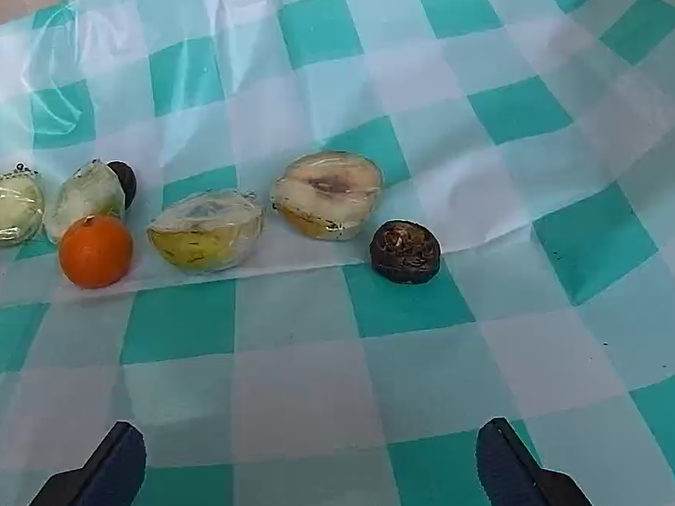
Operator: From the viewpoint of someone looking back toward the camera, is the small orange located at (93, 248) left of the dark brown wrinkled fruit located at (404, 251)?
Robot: no
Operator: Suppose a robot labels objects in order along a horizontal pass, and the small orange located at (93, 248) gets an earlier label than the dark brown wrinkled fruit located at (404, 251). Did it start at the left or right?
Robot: left
